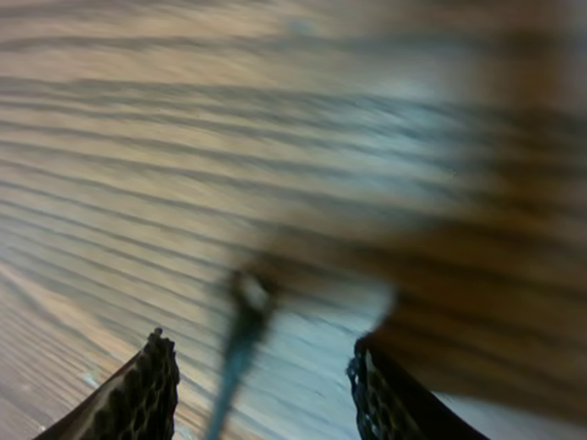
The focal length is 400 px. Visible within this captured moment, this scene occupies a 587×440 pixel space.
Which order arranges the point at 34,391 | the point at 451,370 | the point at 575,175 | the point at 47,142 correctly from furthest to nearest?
the point at 34,391 > the point at 47,142 > the point at 451,370 > the point at 575,175

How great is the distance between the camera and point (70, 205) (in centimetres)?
12.4

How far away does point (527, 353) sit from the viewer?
0.275 ft

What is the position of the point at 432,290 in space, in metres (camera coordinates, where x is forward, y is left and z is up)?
(0.087, -0.030, -0.015)

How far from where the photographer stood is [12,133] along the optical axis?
0.12 metres

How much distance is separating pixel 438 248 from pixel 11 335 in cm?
17.8

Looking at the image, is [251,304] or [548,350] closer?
[548,350]

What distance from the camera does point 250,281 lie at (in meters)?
0.10

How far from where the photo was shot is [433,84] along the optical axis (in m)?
0.07

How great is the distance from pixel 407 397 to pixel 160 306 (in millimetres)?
81

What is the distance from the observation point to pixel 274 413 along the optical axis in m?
0.12

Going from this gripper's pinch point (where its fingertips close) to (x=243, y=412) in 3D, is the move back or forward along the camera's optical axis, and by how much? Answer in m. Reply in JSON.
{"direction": "forward", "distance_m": 0.028}

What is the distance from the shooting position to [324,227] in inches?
3.64

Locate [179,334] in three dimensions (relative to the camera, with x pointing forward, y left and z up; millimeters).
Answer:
(123, 36, -36)

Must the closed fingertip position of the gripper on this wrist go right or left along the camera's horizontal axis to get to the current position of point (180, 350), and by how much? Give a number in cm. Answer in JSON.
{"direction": "left", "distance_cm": 3.1}

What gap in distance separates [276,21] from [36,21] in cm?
7.4

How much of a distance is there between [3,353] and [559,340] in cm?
21.0

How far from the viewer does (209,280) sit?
4.37 inches

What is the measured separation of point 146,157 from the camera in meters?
0.11

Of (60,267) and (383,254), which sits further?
(60,267)

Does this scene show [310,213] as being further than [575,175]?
Yes

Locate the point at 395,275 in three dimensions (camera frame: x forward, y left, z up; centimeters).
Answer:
(9.0, -2.3, -1.2)

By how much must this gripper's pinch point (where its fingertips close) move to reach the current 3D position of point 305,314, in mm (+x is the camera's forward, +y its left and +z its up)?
(7, -8, 10)

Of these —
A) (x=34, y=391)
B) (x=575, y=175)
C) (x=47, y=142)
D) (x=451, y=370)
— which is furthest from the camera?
(x=34, y=391)

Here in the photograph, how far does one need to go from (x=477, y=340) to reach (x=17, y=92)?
14.4cm

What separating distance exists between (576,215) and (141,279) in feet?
0.36

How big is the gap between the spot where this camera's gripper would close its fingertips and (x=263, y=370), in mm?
21
